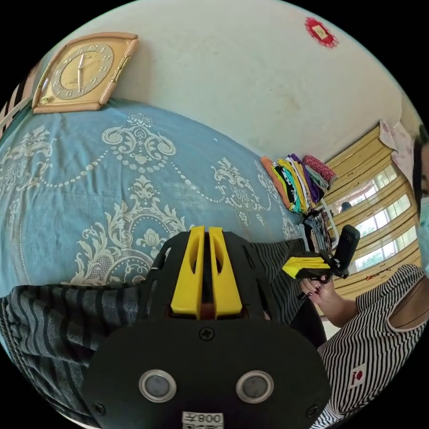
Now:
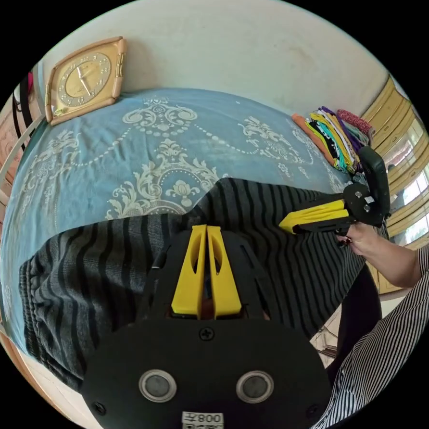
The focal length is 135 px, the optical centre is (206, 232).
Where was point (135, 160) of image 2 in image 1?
[107, 196]
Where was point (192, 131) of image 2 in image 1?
[167, 170]
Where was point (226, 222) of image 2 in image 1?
hidden
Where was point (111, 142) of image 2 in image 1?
[85, 165]
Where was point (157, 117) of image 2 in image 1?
[136, 143]
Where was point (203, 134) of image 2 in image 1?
[177, 176]
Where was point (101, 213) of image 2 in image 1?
[70, 255]
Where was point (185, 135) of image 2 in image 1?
[161, 174]
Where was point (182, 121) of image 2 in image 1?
[159, 156]
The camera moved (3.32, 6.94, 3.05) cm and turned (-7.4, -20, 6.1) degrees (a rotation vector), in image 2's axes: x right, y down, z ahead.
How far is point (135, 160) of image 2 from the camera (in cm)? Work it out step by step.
Same point in image 1: (107, 196)
Lens distortion: too large to triangulate
Depth ≈ 25.2 cm
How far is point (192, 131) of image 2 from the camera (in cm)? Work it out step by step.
Same point in image 1: (167, 170)
Lens distortion: too large to triangulate
Depth ≈ 32.2 cm
